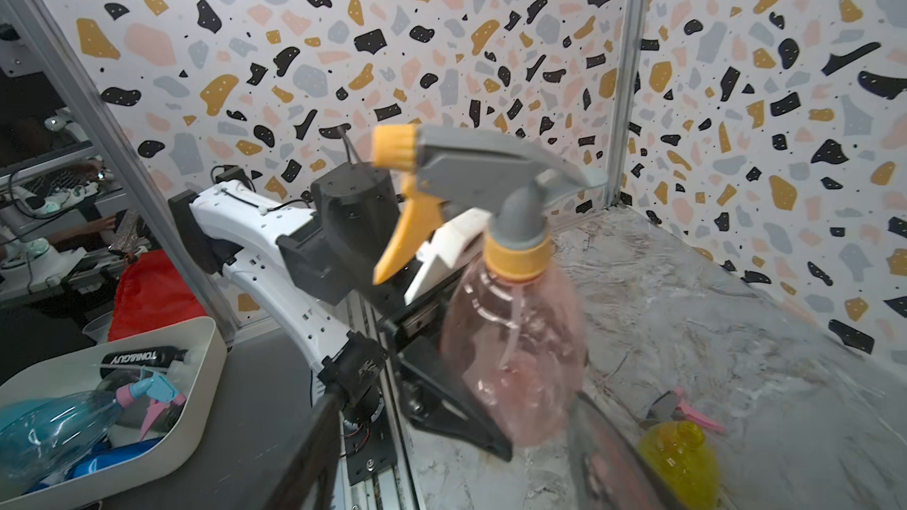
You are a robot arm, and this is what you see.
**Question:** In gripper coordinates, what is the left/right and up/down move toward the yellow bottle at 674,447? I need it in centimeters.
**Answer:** right: 24.5, then down: 30.6

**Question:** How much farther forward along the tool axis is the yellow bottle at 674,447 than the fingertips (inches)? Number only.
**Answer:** 7.1

